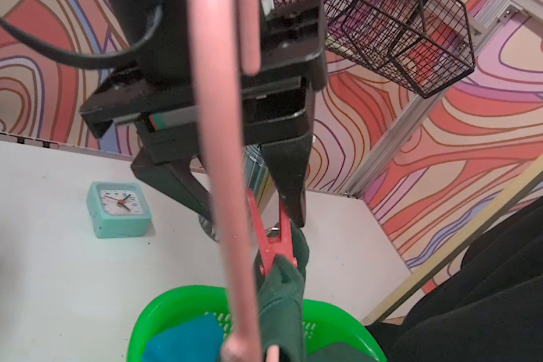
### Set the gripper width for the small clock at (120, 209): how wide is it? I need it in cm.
Approximately 6.9 cm

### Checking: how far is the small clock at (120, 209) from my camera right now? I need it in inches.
Approximately 18.4 in

